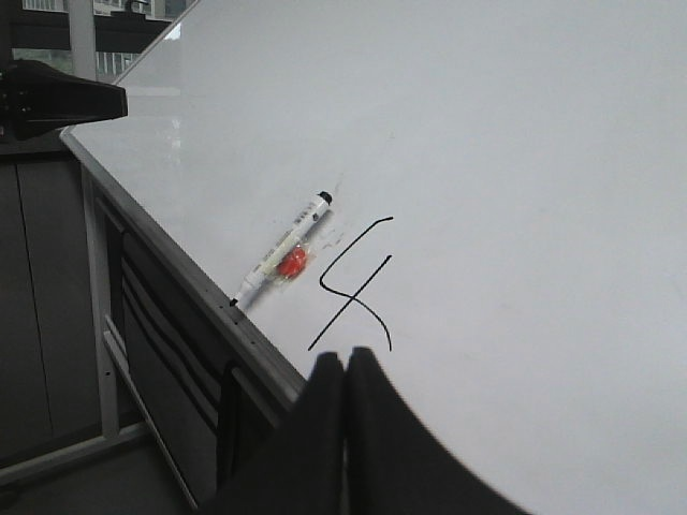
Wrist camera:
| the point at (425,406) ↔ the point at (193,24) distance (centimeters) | 79 |
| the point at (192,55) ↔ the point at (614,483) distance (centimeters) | 79 |
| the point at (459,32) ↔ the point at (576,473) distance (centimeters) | 42 |
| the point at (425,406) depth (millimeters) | 342 |
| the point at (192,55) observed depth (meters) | 0.82 |
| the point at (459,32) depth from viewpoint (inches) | 21 |
